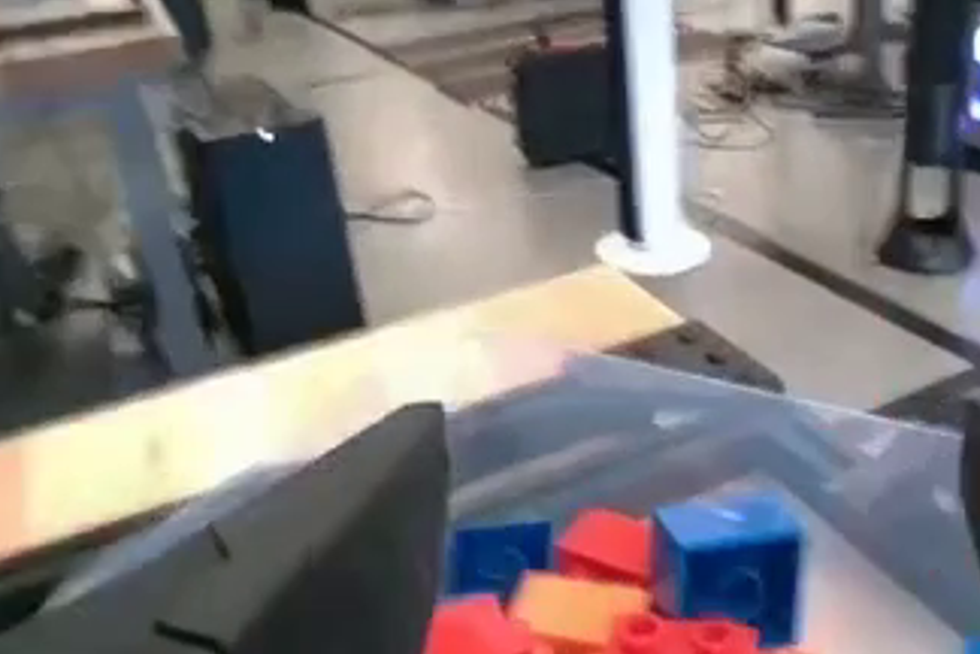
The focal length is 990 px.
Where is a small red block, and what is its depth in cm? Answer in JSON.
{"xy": [606, 549], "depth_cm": 25.6}
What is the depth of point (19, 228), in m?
2.49
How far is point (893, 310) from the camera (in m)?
2.10
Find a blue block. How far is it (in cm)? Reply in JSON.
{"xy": [727, 537], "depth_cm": 22.2}
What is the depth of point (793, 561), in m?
0.23
